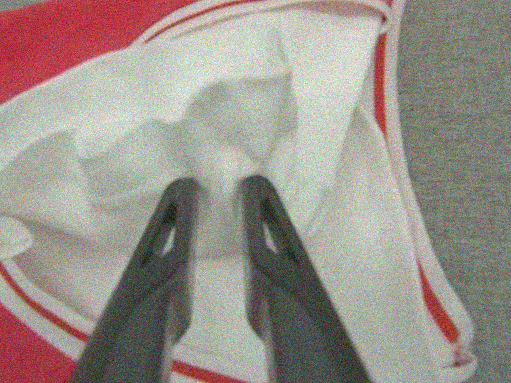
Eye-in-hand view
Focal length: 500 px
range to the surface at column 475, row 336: 15 cm
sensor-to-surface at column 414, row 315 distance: 13 cm
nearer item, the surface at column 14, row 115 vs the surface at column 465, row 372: The surface at column 14, row 115
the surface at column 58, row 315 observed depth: 14 cm
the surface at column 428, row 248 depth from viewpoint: 15 cm
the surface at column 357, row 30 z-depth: 14 cm
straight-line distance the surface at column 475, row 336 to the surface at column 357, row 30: 9 cm
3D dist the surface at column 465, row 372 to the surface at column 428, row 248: 3 cm
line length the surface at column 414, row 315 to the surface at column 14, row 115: 11 cm
